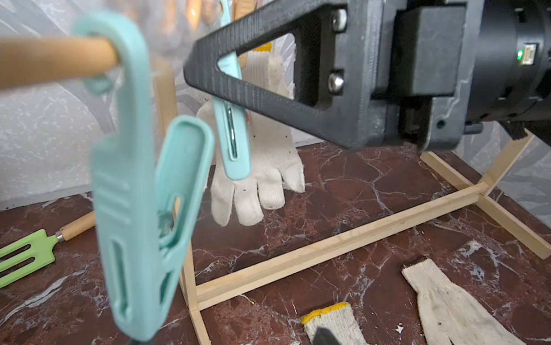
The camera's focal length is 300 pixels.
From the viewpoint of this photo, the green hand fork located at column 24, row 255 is 0.424m away.
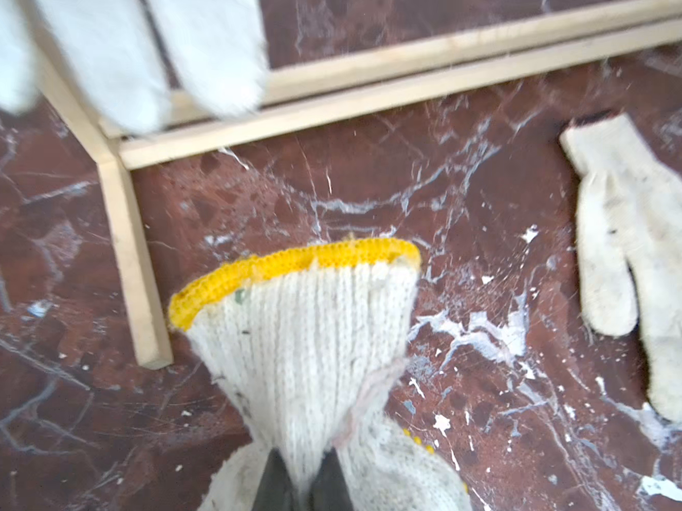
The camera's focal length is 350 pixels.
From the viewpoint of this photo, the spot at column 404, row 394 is 0.208m away.
